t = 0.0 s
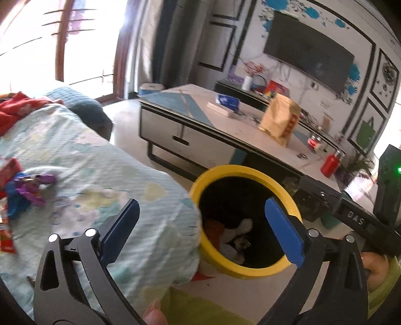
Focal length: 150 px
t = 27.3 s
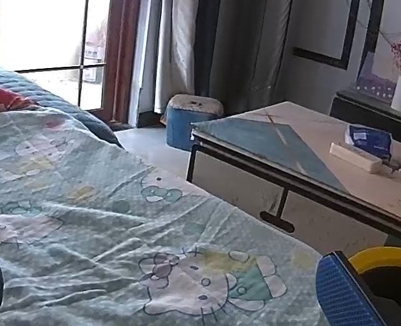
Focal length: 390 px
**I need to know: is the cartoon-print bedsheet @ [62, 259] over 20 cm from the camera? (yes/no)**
Yes

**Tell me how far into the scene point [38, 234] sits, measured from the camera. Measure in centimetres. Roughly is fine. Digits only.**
32

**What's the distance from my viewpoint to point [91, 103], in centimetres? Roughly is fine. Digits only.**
220

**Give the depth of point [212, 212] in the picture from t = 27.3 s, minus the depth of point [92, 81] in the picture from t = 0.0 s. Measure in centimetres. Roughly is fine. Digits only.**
-91

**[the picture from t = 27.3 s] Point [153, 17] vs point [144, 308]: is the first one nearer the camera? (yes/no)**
No

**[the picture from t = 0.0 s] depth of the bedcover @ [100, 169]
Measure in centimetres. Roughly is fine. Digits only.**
20

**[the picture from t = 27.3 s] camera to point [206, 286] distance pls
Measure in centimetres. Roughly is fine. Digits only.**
30

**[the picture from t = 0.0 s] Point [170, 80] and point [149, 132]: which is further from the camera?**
point [170, 80]

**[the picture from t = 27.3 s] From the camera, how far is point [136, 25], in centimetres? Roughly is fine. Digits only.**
209

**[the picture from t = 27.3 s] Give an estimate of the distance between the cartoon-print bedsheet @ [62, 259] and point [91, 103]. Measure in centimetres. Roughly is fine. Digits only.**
203

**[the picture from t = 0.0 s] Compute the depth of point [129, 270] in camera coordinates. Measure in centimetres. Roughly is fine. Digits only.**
11

